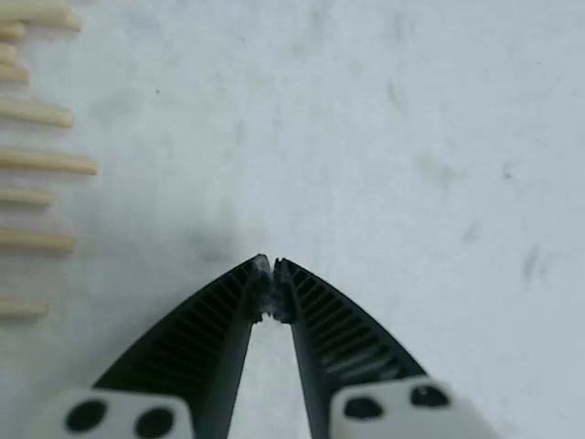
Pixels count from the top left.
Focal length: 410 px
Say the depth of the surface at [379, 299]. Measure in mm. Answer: 155
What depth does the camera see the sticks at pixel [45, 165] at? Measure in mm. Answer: 126
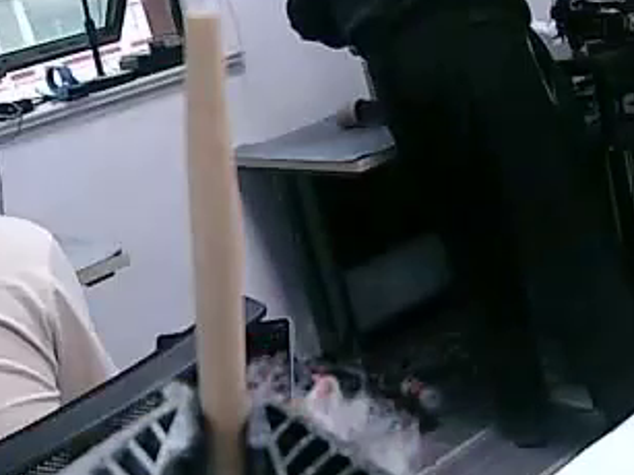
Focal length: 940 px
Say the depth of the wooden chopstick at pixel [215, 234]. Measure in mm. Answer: 126
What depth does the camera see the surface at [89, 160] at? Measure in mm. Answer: 1833
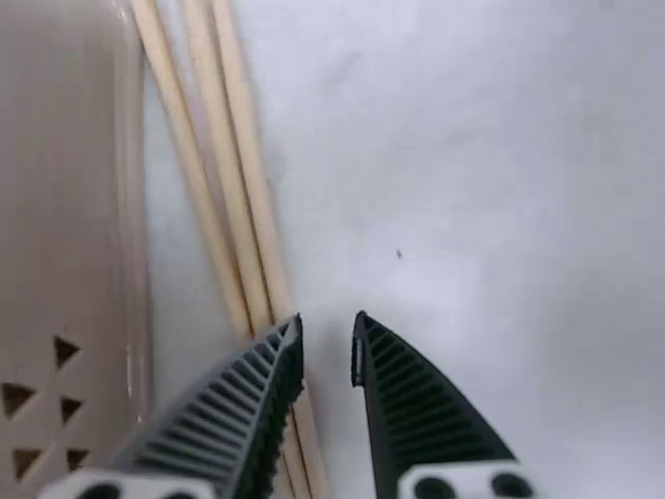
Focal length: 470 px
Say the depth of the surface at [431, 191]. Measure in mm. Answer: 130
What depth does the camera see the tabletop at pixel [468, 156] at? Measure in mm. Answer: 126
